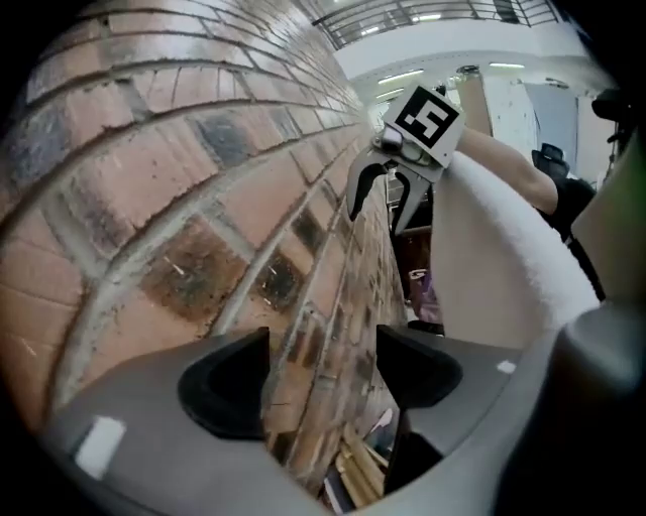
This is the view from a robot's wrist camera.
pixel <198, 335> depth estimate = 6.7 centimetres
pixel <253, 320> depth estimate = 10.1 centimetres
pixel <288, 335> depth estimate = 12.4 centimetres
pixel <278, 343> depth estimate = 11.4 centimetres
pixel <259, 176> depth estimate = 12.3 centimetres
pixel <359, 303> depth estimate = 27.7 centimetres
